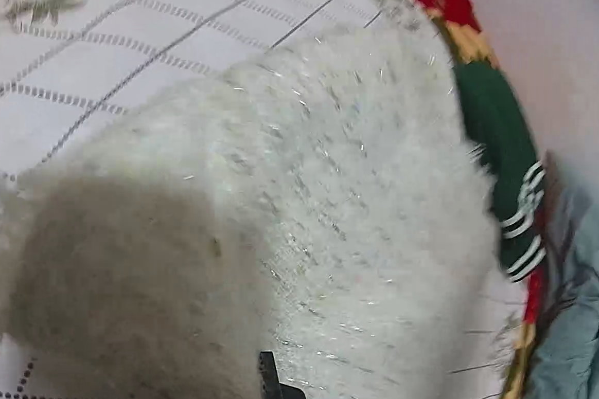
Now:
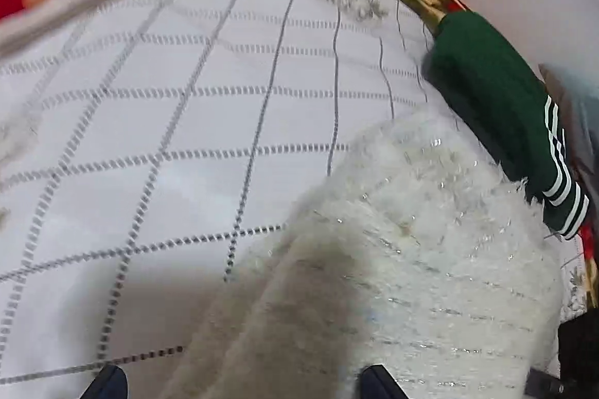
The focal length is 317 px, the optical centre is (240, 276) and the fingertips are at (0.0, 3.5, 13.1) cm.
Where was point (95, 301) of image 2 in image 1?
[119, 70]
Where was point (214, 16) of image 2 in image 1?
out of view
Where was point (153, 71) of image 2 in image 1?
out of view
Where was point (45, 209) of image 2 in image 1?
[113, 11]
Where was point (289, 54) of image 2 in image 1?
[324, 17]
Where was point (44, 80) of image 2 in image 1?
out of view
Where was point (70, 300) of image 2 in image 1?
[101, 61]
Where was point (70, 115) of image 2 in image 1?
out of view
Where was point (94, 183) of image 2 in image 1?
[154, 15]
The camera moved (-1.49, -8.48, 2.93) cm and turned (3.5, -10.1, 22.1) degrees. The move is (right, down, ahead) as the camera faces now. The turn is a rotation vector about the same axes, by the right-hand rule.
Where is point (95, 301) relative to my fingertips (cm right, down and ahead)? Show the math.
Match in image 1: (119, 70)
Lens distortion: too large to triangulate
Depth by eye: about 12.4 cm
Right of the camera: about -6.1 cm
Down from the camera: about 1.1 cm
From the fingertips = (right, down, depth) - fingertips = (-6.1, 1.1, 12.4) - (0.0, 3.5, 13.1) = (-6.1, -2.4, -0.7) cm
Would closing now pinch that exact spot? no
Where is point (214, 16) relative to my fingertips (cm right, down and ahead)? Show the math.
Match in image 1: out of view, so can't triangulate
Depth by eye: about 18.3 cm
Right of the camera: about -2.0 cm
Down from the camera: about -20.1 cm
From the fingertips = (right, down, depth) - fingertips = (-2.0, -20.1, 18.3) - (0.0, 3.5, 13.1) = (-2.0, -23.6, 5.2) cm
Would closing now pinch that exact spot? no
